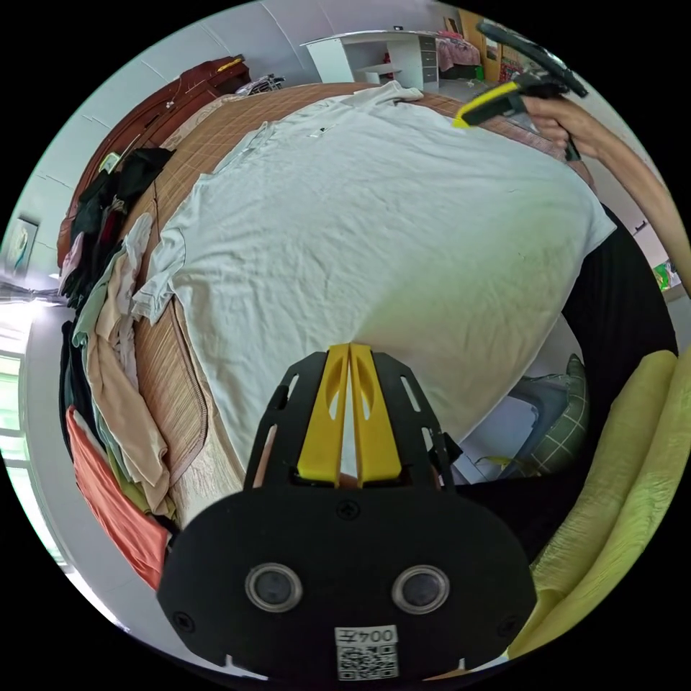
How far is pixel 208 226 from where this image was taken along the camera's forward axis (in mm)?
322

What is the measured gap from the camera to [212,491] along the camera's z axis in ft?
0.739

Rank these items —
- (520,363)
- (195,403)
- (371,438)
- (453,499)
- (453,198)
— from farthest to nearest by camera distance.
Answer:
1. (195,403)
2. (453,198)
3. (520,363)
4. (371,438)
5. (453,499)

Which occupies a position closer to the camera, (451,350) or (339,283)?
(451,350)

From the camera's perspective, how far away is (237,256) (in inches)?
11.45

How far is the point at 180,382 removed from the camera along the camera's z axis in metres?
0.297

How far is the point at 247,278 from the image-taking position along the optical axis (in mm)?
277

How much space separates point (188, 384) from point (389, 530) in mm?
384

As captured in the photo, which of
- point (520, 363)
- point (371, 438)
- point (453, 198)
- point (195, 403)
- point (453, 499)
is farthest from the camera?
point (195, 403)

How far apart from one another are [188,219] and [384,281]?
515 millimetres

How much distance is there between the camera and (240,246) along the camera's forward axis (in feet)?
0.958

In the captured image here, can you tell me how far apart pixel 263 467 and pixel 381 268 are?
22.3cm

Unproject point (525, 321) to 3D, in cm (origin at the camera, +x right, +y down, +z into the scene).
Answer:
(18.3, -3.2, 16.3)

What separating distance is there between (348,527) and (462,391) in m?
0.171

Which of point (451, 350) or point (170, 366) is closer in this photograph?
point (451, 350)

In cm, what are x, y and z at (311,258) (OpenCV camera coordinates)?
(-5.2, -12.6, 25.5)

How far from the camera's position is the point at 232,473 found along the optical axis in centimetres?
21.6

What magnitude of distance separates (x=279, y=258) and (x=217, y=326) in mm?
144

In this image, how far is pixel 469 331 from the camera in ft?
0.586

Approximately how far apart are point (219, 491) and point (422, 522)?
1.037 feet

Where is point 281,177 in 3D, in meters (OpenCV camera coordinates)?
(-0.135, -0.345, 0.299)

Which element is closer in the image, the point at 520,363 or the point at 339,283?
the point at 520,363

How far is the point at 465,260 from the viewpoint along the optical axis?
0.191 metres
